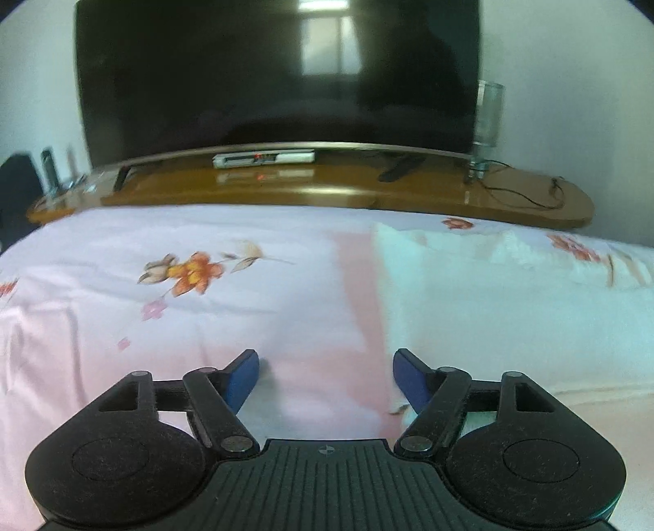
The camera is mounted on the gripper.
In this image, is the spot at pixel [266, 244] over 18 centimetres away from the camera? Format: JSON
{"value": true}
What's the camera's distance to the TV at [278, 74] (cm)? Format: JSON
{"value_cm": 59.9}
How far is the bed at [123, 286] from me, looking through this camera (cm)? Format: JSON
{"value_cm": 20.6}
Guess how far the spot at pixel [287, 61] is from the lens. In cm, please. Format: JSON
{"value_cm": 57.7}
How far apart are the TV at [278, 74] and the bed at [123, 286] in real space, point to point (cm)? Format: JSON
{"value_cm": 63.3}
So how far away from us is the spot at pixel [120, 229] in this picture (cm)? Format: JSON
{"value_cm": 28.7}
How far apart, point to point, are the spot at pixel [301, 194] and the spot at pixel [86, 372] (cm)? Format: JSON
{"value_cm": 55.5}
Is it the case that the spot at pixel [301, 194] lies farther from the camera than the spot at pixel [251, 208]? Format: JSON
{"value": true}
